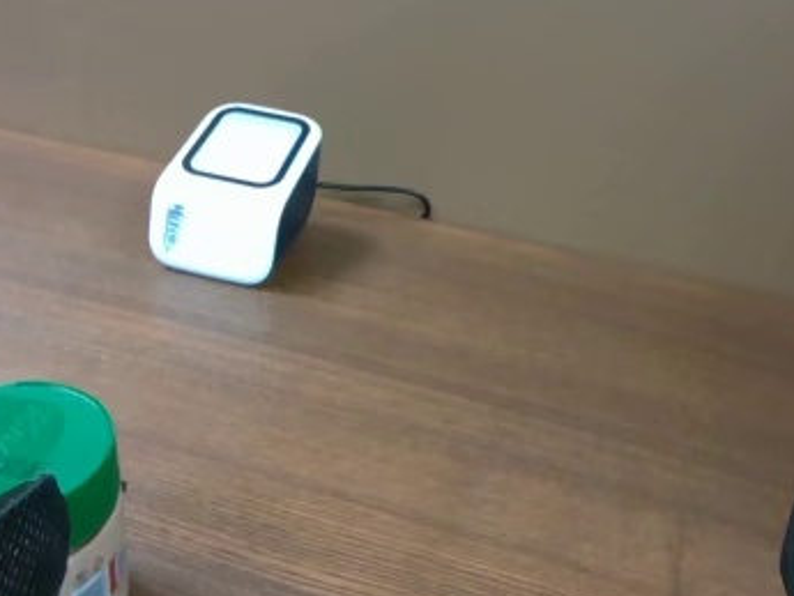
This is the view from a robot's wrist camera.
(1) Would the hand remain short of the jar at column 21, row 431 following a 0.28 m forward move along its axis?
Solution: No.
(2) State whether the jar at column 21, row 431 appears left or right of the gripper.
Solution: Left.
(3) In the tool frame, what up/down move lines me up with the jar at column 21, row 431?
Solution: Down by 0.081 m.
